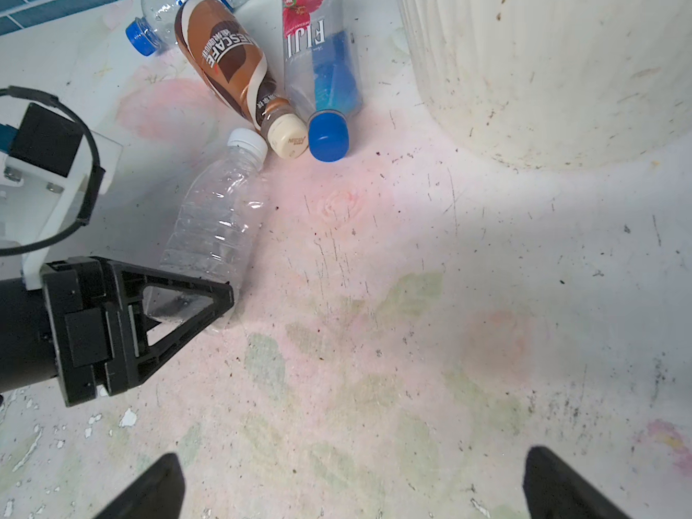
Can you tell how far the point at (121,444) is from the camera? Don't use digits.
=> twenty-eight centimetres
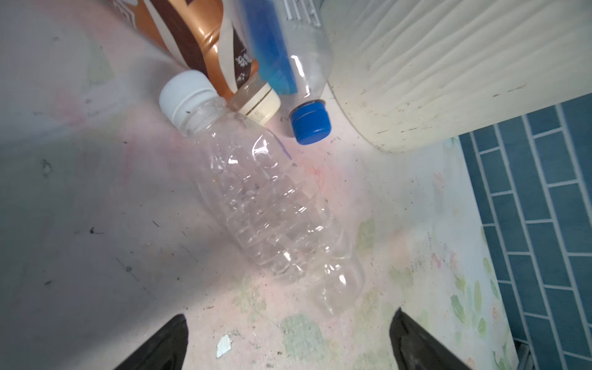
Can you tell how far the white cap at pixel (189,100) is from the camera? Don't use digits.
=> eleven centimetres
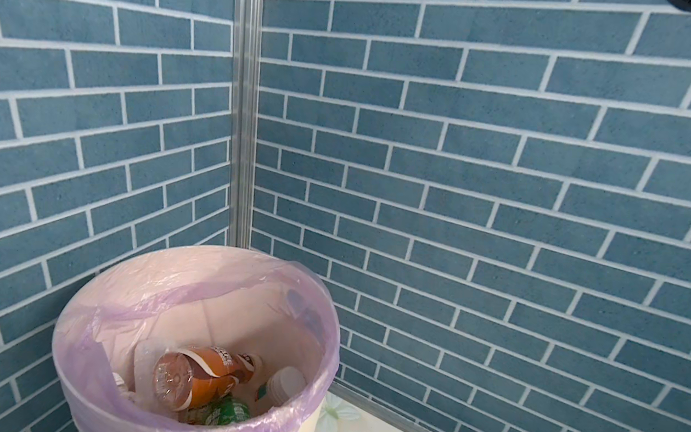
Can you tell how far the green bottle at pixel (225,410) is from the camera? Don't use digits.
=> thirty-six centimetres
